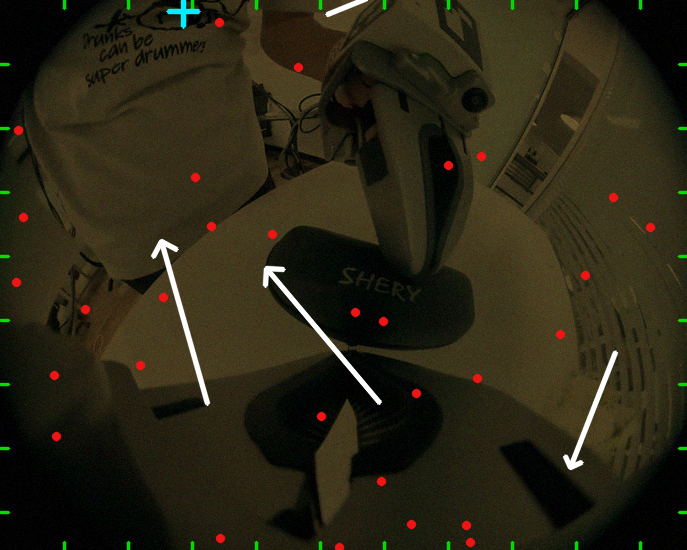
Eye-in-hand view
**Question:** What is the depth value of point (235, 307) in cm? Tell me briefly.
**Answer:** In camera coordinates, point (235, 307) has a depth of 14.3 cm.

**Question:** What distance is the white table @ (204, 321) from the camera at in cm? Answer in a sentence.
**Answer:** The white table @ (204, 321) has a depth from the camera of 13.3 cm.

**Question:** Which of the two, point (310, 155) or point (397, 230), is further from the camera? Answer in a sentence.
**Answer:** Seen from the camera, of point (310, 155) and point (397, 230) the further one is point (310, 155).

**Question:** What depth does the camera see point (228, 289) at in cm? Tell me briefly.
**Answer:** The camera's distance to point (228, 289) comes out to 15.2 cm.

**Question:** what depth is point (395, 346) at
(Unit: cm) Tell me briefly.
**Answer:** Point (395, 346) appears at a camera distance of 10.0 cm.

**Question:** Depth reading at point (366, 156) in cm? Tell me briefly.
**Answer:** The scene depth at point (366, 156) is 7.5 cm.

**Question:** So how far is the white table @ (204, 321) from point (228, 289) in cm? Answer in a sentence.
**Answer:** Measured in 3D, the distance from the white table @ (204, 321) to point (228, 289) is 4.2 cm.

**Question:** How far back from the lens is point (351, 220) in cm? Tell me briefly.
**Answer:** Point (351, 220) lies at roughly 20.6 cm from the camera.

